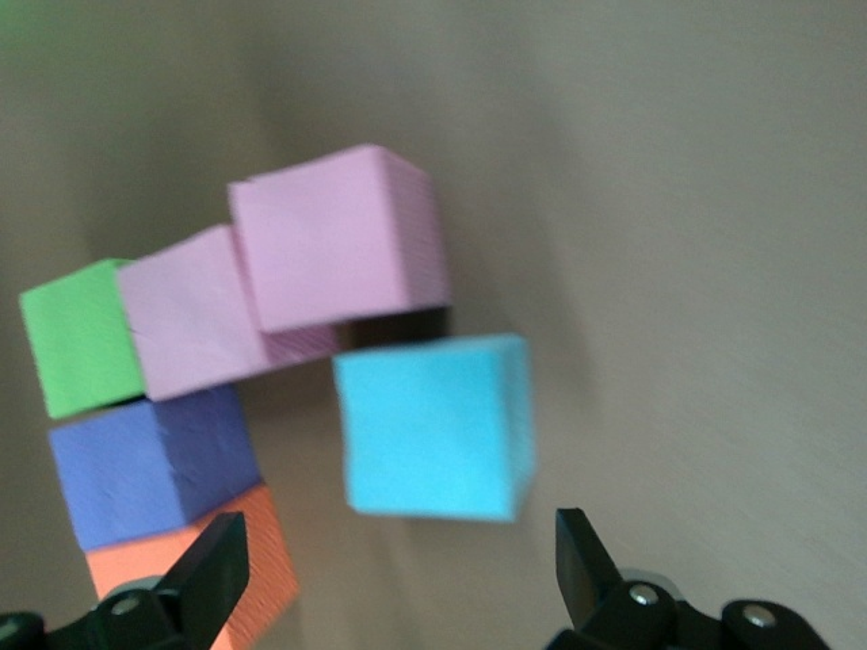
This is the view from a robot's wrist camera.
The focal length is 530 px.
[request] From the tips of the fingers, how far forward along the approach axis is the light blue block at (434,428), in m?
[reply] 0.026 meters
